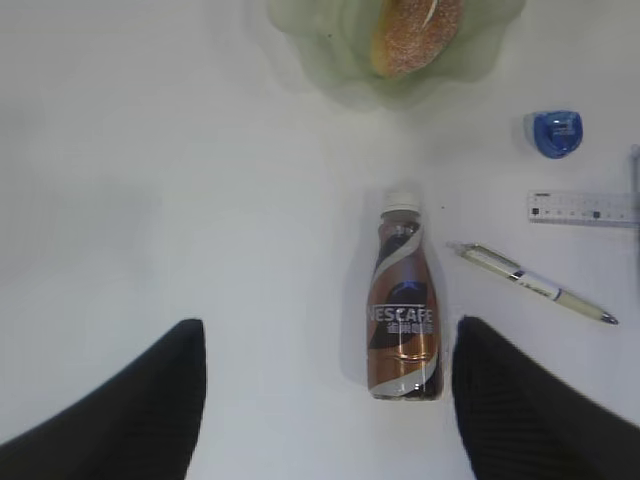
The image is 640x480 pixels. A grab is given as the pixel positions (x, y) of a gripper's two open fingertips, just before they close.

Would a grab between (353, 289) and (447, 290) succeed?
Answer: Yes

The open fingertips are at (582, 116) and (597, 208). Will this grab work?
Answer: No

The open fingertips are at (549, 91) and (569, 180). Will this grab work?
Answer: Yes

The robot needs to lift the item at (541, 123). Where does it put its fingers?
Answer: [[529, 107], [579, 161]]

